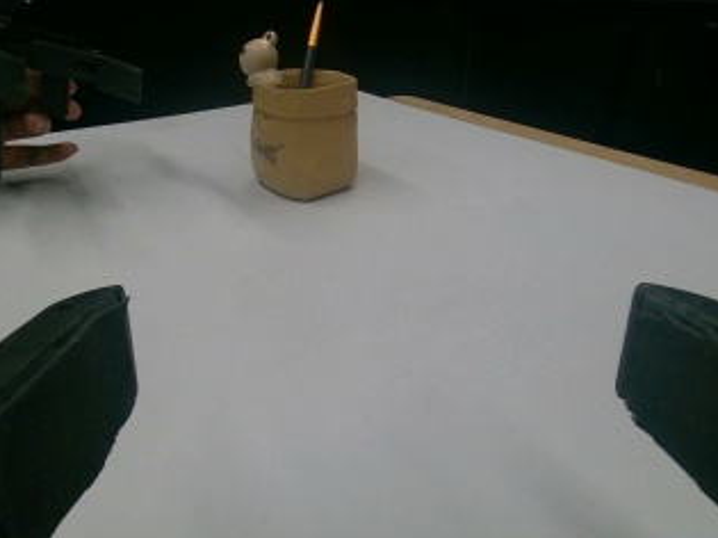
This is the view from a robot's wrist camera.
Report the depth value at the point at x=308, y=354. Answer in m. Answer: About 0.210 m from the camera.
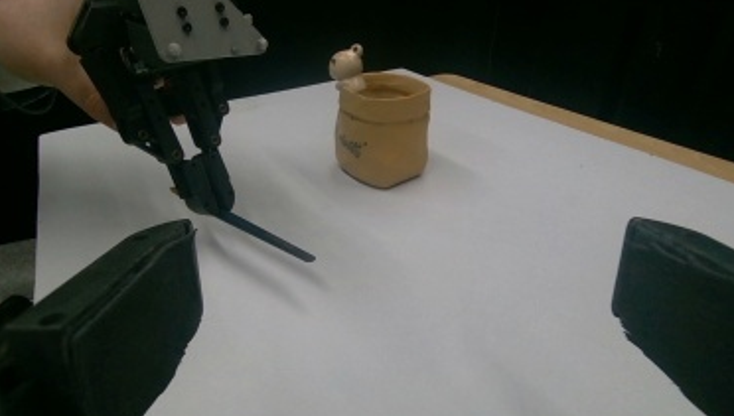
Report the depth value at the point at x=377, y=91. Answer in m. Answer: About 0.378 m from the camera.
